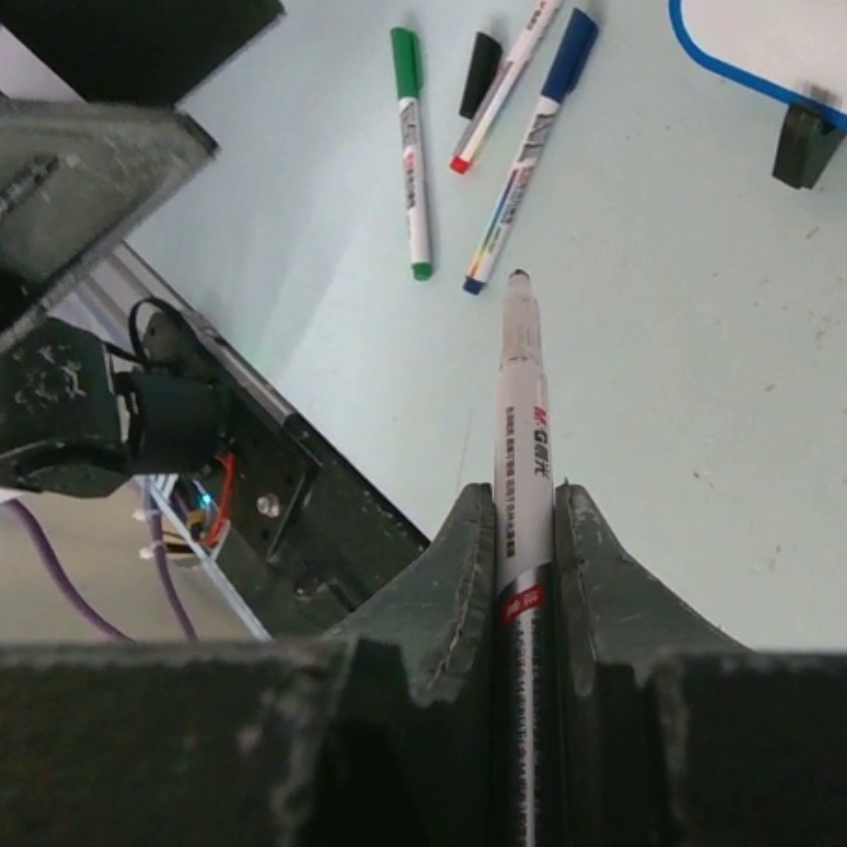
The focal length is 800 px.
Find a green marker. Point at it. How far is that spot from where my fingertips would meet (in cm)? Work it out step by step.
Where the fingertips would meet: pixel (531, 496), depth ≈ 14.9 cm
Green marker: pixel (403, 39), depth ≈ 43.2 cm
Ahead = object depth − fingertip depth = 43.2 − 14.9 = 28.3 cm
Right of the fingertips ≈ -7.0 cm
Down from the fingertips ≈ -21.5 cm
Total distance = √(ahead² + right² + down²) = √(28.3² + (-7.0)² + (-21.5)²) = 36.2 cm
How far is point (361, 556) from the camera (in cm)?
44.2
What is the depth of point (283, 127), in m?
0.503
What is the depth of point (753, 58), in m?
0.298
